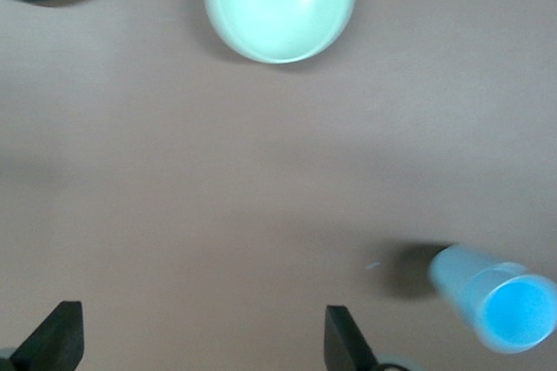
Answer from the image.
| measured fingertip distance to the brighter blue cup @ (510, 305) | 0.404 m. |
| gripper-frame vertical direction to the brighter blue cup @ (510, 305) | Down. |
